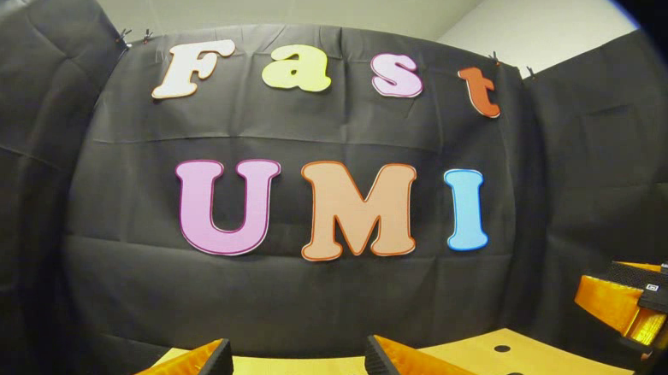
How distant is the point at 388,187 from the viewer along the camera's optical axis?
730 mm

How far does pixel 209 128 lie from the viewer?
724 mm

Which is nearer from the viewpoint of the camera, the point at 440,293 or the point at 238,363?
the point at 238,363

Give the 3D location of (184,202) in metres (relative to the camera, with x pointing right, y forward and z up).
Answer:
(-0.410, 0.664, -0.042)

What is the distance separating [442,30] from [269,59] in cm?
218.0

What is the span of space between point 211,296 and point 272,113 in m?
0.614

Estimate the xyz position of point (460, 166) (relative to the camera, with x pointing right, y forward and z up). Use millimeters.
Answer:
(405, 797, 80)

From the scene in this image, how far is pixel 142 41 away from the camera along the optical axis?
0.774 meters

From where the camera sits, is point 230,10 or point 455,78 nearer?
point 455,78

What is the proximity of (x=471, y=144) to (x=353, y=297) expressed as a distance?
667 mm

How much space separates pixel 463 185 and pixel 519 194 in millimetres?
243

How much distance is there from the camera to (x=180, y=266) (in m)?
0.607

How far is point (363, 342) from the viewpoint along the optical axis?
0.639m

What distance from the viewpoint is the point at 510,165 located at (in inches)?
32.06

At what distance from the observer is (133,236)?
0.600 meters

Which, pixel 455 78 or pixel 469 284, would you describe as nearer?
pixel 469 284

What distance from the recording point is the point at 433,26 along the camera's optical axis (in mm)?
2016
